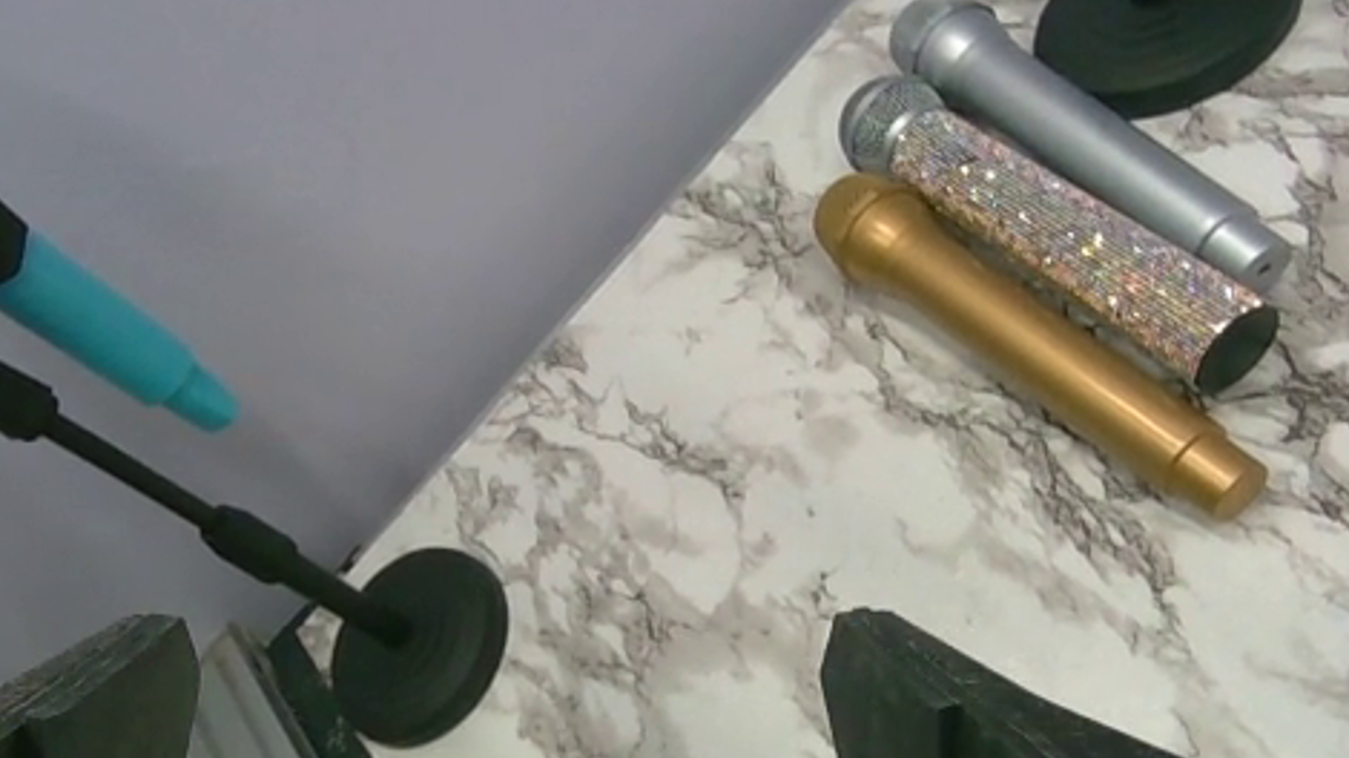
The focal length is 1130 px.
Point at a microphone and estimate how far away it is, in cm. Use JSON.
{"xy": [951, 41], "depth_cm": 53.2}
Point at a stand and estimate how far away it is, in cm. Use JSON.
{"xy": [1192, 1], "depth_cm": 49.4}
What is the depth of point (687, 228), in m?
0.641
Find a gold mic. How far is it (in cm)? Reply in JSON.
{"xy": [879, 231], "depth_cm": 50.2}
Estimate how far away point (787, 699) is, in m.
0.467
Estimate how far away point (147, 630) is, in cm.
13.5
